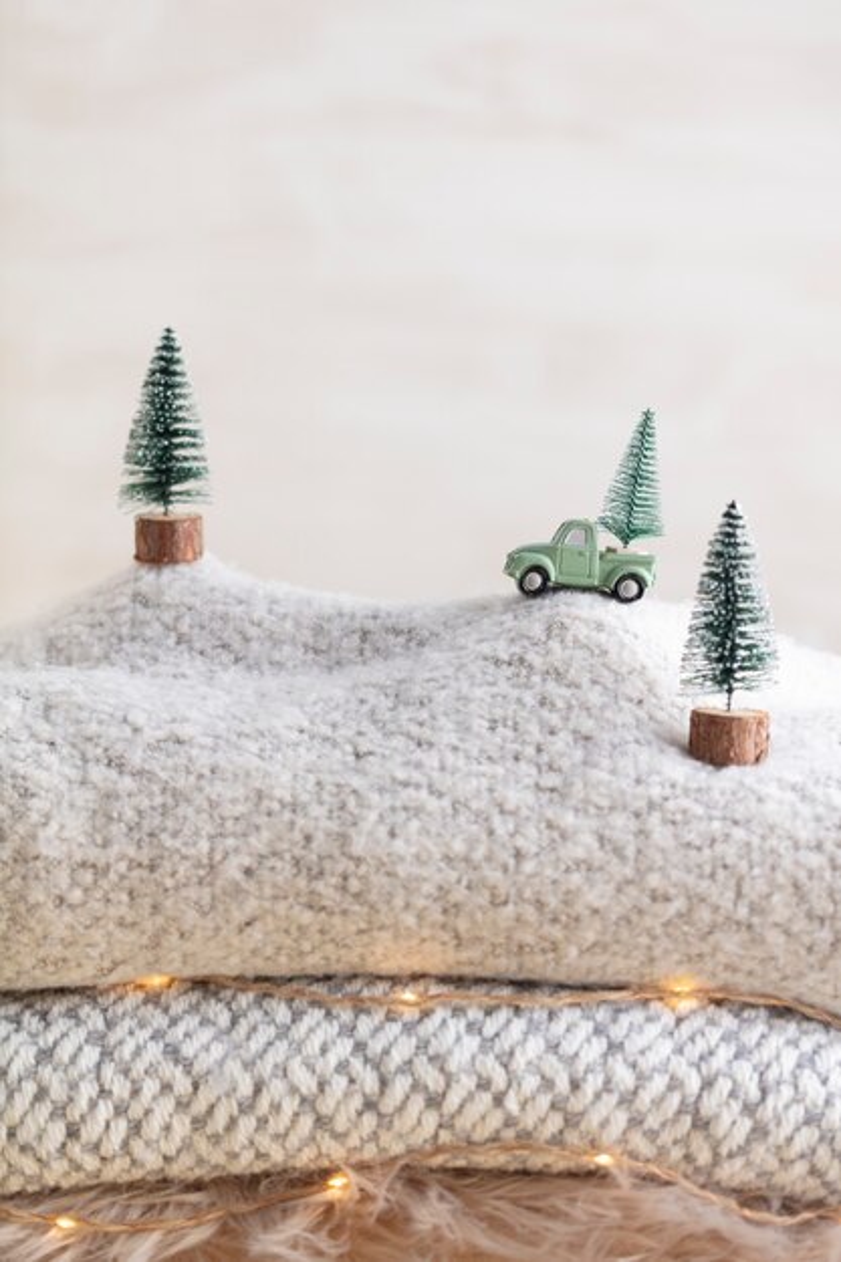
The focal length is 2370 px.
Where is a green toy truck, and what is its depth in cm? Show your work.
Pixel: (581, 565)
Endpoints: (507, 557), (654, 571)
Apparent span = sqrt((654 - 507)**2 + (571 - 557)**2) = 148 px
Physical span ~ 4.6 cm
Depth = focal length * physical span / apparent span = 2370 * 4.6 / 148 = 73.7 cm
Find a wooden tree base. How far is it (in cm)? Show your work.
Pixel: (729, 736)
Endpoints: (690, 736), (769, 736)
Apparent span = 769 - 690 = 79 px
Physical span ~ 2.3 cm
Depth = focal length * physical span / apparent span = 2370 * 2.3 / 79 = 69.0 cm
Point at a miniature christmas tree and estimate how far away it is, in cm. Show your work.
Pixel: (729, 646)
Endpoints: (725, 763), (733, 500)
Apparent span = sqrt((733 - 725)**2 + (763 - 500)**2) = 263 px
Physical span ~ 7.8 cm
Depth = focal length * physical span / apparent span = 2370 * 7.8 / 263 = 70.3 cm
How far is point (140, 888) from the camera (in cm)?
66.1
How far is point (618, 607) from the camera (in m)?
0.735
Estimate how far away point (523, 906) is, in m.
0.661
